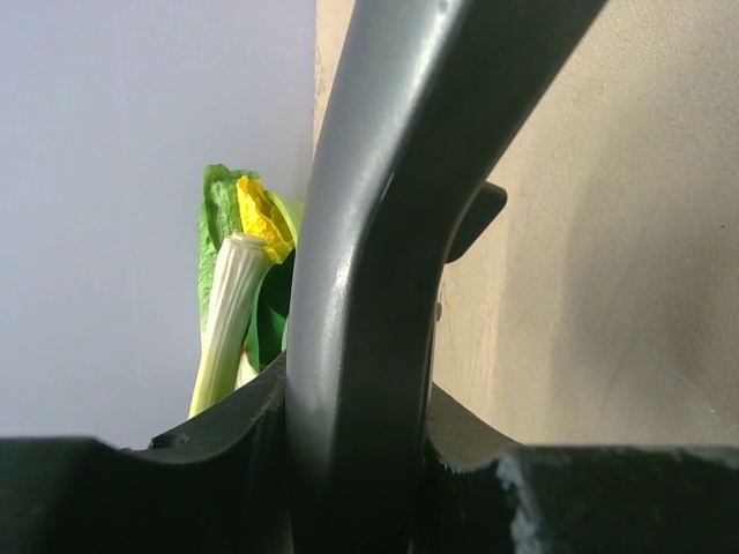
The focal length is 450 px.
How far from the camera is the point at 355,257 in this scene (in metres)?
0.062

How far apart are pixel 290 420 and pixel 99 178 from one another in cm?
56.8

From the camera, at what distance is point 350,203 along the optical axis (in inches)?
2.39

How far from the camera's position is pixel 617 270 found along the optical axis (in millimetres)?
173

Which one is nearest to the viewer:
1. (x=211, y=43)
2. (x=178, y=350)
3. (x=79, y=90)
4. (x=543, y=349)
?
(x=543, y=349)

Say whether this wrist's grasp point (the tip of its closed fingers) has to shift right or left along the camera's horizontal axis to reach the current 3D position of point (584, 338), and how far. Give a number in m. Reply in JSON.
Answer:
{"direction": "right", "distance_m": 0.096}

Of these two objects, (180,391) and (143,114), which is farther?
(180,391)

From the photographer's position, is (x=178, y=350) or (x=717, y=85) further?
(x=178, y=350)

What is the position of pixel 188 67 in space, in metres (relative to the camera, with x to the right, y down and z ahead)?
(-0.229, -0.259, 0.542)

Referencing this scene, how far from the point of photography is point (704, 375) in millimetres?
143

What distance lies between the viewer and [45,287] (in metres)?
0.528

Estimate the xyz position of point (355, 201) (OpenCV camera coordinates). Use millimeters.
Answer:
(-3, -11, 60)

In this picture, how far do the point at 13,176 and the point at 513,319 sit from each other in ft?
1.836

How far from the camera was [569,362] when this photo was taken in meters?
0.197

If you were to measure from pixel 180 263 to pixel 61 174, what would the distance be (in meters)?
0.163

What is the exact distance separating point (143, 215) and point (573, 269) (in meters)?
0.525

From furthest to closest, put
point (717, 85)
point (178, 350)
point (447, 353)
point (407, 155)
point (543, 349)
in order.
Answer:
point (178, 350) → point (447, 353) → point (543, 349) → point (717, 85) → point (407, 155)

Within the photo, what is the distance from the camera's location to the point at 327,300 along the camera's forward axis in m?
0.065

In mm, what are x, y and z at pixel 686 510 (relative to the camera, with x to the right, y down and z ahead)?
(21, 16, 30)

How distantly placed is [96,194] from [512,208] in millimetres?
506

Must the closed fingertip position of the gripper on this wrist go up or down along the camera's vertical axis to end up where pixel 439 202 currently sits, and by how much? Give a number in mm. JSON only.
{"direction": "up", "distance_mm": 35}

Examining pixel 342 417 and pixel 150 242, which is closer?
pixel 342 417

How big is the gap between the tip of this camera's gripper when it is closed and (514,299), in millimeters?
115

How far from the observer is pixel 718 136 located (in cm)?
13.7

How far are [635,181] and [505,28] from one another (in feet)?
0.467

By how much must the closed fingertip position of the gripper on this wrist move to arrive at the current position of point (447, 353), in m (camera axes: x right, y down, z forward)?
(0.055, 0.024, 0.148)

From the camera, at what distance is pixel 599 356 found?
18.2 cm
